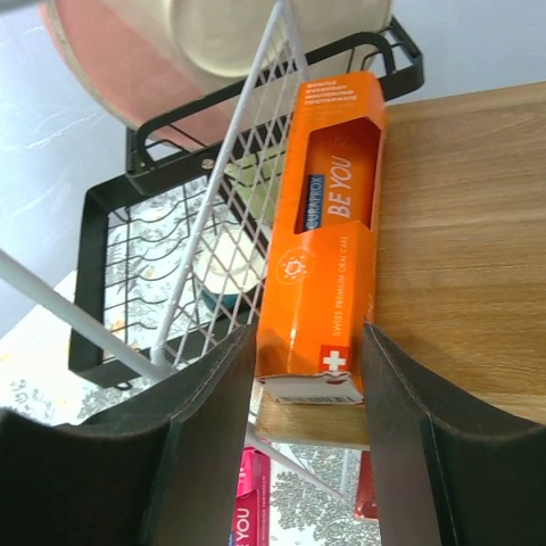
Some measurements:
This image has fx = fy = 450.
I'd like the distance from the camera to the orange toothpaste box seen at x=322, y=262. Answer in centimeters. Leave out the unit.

16.2

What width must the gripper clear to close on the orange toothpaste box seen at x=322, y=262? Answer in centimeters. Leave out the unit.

4.1

